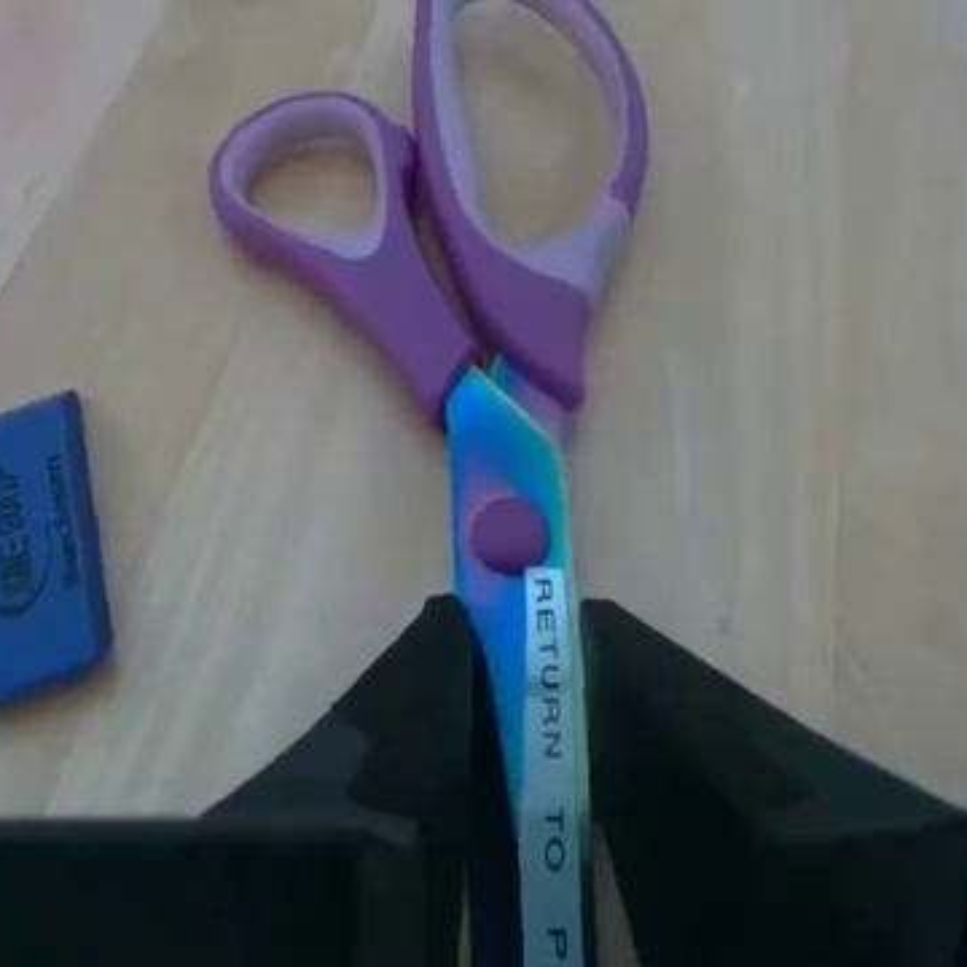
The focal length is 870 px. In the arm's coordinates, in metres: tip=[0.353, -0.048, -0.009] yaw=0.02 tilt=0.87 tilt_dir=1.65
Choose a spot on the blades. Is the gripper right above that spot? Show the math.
Blades: at (530, 713)
Spot straight below the gripper: (530, 642)
Error right in the picture ≈ -0.001 m
Error up in the picture ≈ -0.012 m
Picture right, in the arm's axes = (cos(yaw), sin(yaw)) = (cos(0.02), sin(0.02)) = (1.000, 0.020)
Picture up, in the arm's axes = (-sin(yaw), cos(yaw)) = (-0.020, 1.000)
Move = error right * picture right + error up * picture up = -0.001 * (1.000, 0.020) + (-0.012) * (-0.020, 1.000) = (-0.001, -0.012) m
Goal = tip + move = (0.353, -0.048) + (-0.001, -0.012) = (0.352, -0.060) m
Length of the move = sqrt((-0.001)^2 + (-0.012)^2) = 0.012 m
Lined up (within 0.02 m)? 0.012 < 0.02, so yes
